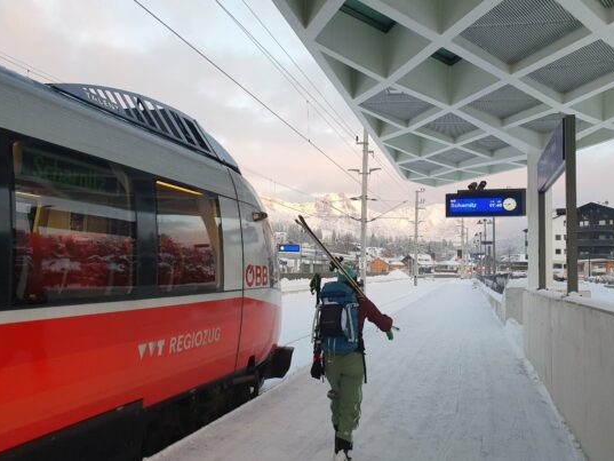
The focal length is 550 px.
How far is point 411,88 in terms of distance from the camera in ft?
38.0

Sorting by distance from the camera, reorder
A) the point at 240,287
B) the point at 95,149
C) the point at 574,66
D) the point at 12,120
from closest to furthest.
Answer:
the point at 12,120 → the point at 95,149 → the point at 240,287 → the point at 574,66

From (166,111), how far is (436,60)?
7.86m

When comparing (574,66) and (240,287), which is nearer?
(240,287)

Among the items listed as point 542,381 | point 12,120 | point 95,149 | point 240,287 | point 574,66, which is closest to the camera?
point 12,120

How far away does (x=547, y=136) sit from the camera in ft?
46.5

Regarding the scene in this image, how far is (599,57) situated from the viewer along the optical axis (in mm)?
9992

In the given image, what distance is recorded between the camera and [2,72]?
347 centimetres

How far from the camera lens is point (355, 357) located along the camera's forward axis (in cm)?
433

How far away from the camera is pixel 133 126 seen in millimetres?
4778

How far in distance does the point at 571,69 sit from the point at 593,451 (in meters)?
8.50

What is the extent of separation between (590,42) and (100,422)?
9079 mm

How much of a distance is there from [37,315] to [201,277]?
2058 millimetres

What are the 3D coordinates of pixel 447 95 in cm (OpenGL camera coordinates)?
(312, 299, -1230)

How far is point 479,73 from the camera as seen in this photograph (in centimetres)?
1140

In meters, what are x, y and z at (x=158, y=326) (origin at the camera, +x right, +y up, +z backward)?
(-1.18, -0.76, -4.39)

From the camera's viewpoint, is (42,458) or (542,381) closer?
(42,458)

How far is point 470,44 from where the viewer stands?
9803 mm

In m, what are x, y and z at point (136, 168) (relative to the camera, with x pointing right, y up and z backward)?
(-1.36, 0.49, -4.39)

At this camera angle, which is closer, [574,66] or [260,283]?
[260,283]

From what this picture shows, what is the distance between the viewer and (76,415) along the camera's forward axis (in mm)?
3575

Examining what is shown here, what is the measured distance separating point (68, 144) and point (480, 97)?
10181mm

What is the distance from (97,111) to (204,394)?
9.74 ft
